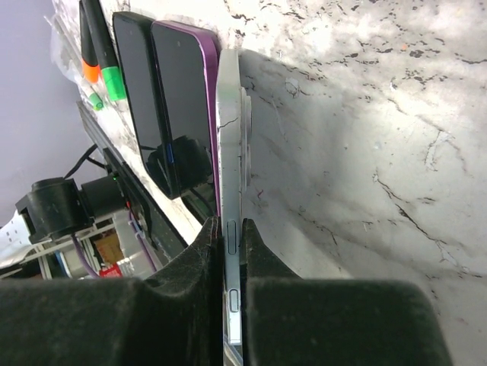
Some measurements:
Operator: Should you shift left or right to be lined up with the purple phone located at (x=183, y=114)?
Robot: left
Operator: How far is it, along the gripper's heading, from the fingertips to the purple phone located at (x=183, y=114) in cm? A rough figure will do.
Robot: 8 centimeters
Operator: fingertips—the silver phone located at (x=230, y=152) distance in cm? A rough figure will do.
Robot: 6 centimeters
